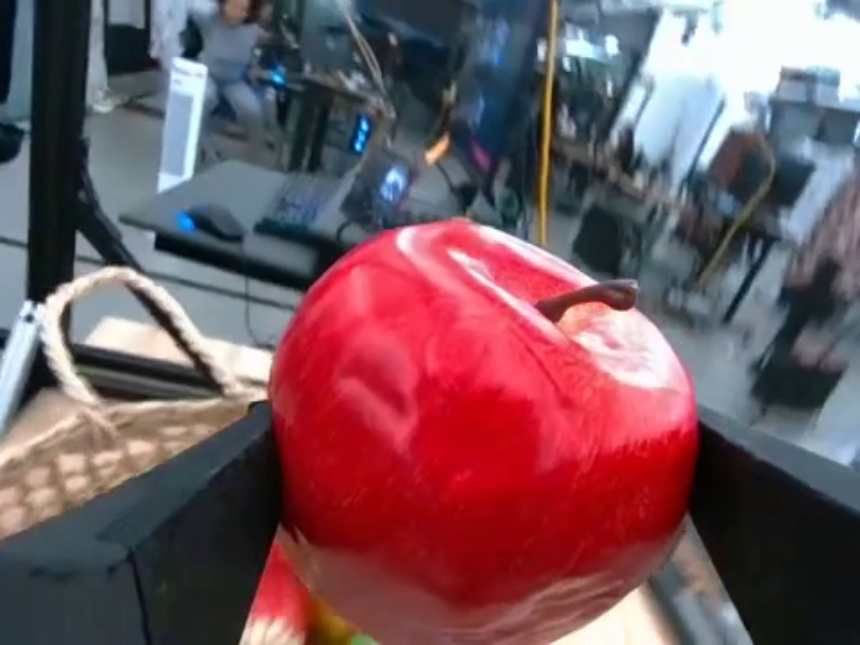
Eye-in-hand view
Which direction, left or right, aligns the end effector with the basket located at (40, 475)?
left

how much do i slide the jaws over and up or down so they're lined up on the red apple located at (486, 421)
0.3 cm left, 1.6 cm up

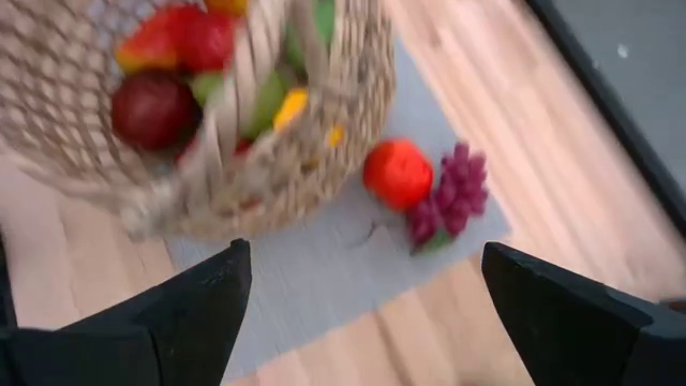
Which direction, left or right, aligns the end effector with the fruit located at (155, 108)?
left

